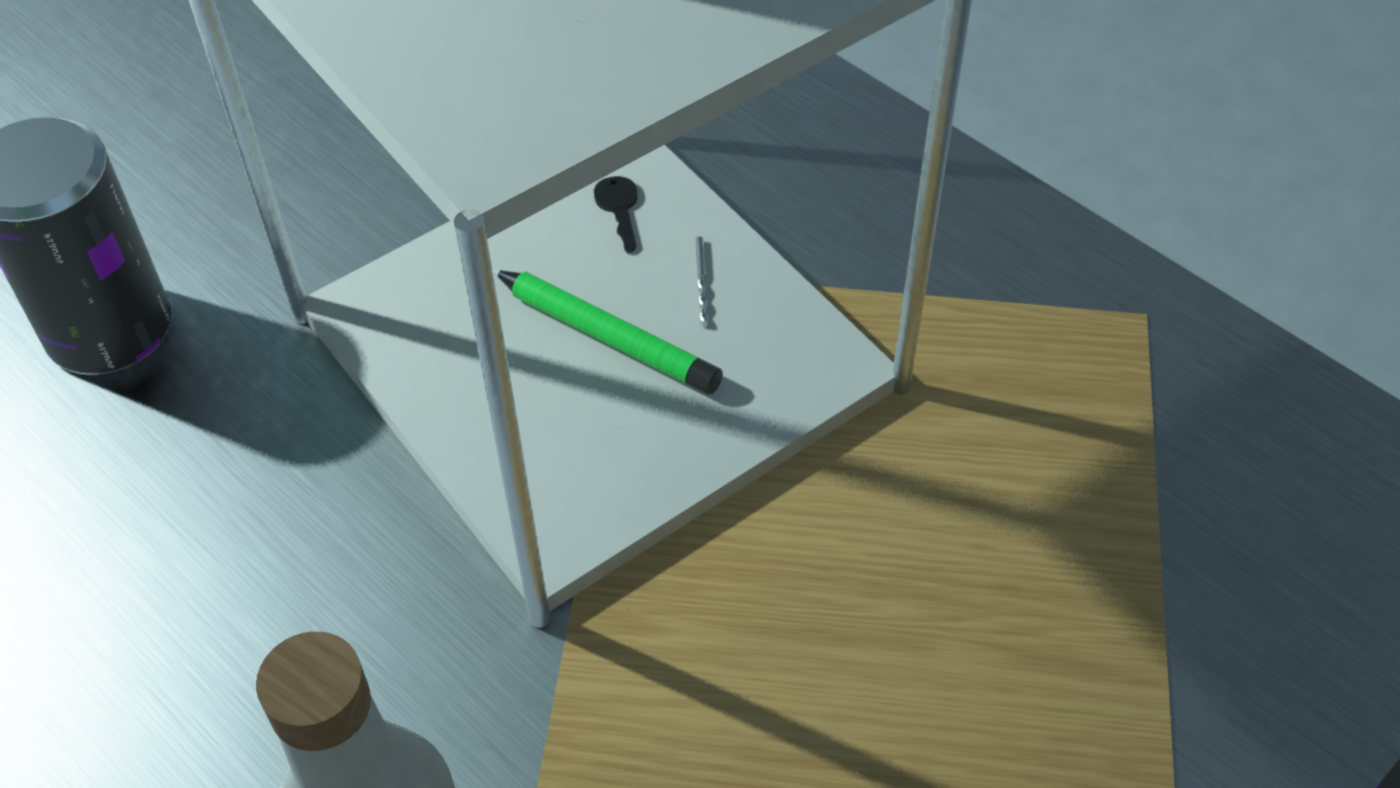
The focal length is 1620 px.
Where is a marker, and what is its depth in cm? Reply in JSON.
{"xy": [613, 330], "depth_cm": 80.4}
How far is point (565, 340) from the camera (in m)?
0.818
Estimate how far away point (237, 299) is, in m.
0.854
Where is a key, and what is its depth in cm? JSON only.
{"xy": [618, 205], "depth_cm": 86.9}
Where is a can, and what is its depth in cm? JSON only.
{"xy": [76, 249], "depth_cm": 75.3}
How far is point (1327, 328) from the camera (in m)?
1.962
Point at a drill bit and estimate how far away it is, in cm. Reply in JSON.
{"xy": [701, 277], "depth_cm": 83.7}
